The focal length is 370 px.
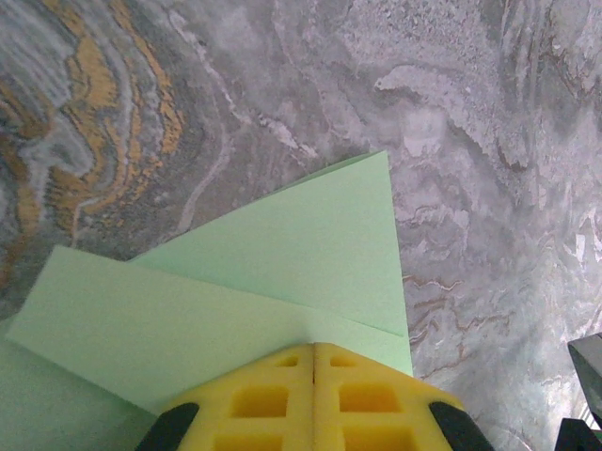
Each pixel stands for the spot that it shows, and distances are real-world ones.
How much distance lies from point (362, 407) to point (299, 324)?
0.022 m

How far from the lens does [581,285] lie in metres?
0.296

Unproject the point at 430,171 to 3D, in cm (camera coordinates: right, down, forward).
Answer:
(4.1, -1.8, 12.1)

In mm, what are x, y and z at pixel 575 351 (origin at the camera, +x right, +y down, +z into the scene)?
(96, 45, 130)

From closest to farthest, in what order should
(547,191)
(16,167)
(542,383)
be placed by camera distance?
1. (16,167)
2. (547,191)
3. (542,383)

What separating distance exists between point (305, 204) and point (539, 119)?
159mm

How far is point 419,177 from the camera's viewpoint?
0.384 feet

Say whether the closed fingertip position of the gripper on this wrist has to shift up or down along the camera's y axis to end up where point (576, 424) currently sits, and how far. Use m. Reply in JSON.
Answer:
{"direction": "down", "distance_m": 0.054}

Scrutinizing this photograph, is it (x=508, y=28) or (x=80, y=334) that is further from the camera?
(x=508, y=28)

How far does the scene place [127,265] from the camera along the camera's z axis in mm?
57

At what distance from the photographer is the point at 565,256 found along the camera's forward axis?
251mm

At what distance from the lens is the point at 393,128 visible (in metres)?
0.105

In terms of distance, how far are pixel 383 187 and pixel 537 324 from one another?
0.192 meters

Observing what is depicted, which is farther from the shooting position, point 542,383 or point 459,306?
point 542,383

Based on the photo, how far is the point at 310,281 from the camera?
3.43 inches

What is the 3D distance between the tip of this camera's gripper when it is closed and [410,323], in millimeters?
49

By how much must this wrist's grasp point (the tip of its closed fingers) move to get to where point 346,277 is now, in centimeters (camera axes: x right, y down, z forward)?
(0.9, -2.2, 0.3)

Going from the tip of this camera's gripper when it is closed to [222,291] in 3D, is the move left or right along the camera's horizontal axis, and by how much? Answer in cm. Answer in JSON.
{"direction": "left", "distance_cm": 1.7}

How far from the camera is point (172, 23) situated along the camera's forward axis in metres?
0.062

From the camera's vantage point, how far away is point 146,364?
6.1cm

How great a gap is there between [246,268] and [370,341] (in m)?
0.052

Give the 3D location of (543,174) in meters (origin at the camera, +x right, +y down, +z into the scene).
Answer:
(0.127, -0.028, 0.196)

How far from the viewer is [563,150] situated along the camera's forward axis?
0.213 meters

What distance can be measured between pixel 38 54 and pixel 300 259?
58mm

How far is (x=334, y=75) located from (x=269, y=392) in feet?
0.234

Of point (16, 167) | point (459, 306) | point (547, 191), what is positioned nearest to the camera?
point (16, 167)

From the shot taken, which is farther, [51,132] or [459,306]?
[459,306]
